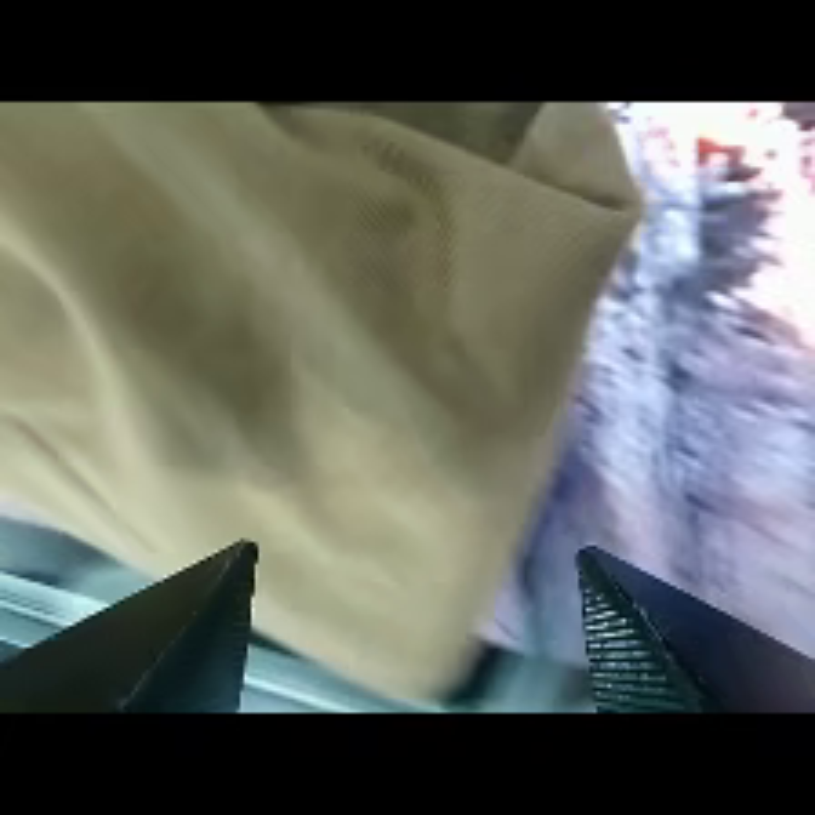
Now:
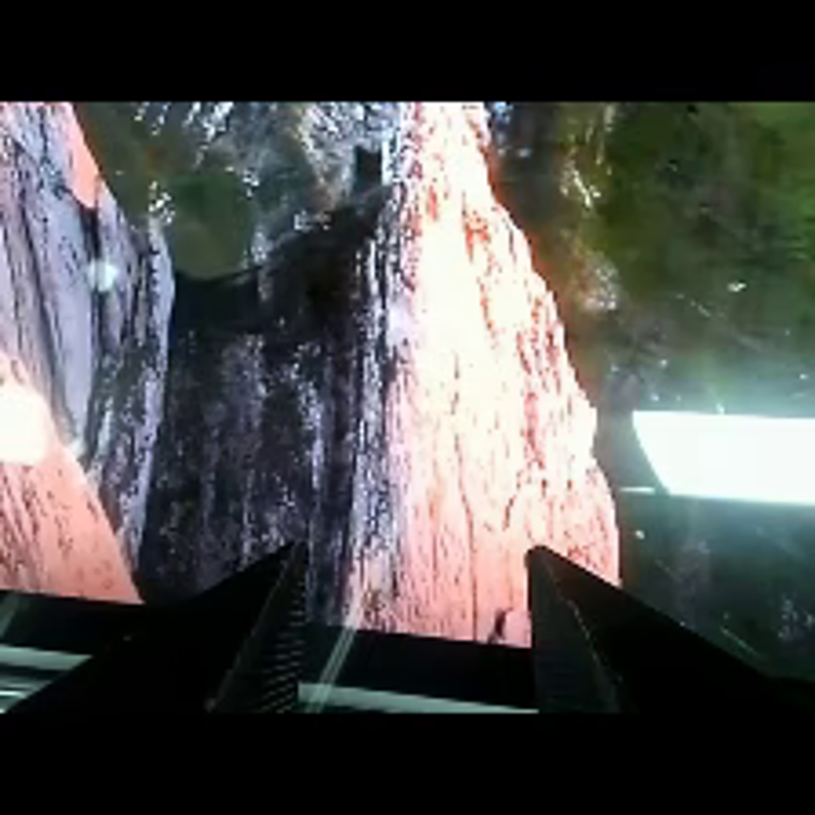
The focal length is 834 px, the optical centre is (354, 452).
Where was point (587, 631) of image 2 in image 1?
on the gripper
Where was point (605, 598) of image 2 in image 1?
on the gripper
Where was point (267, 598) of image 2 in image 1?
on the gripper
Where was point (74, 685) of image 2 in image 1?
on the gripper
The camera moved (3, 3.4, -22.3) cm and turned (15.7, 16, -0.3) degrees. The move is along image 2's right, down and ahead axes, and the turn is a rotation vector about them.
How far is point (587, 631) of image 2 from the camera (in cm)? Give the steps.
Match in image 1: it moves with the camera, so can't triangulate
Depth: about 14.1 cm
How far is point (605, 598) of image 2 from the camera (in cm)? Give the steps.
Match in image 1: it moves with the camera, so can't triangulate
Depth: about 14.3 cm
